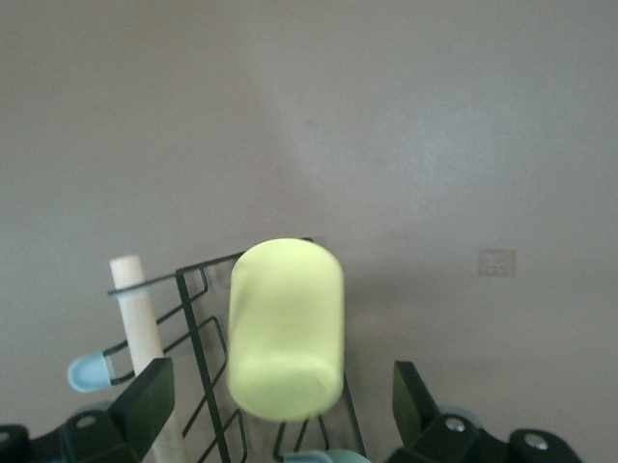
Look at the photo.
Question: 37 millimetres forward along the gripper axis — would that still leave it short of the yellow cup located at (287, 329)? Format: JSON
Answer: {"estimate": false}

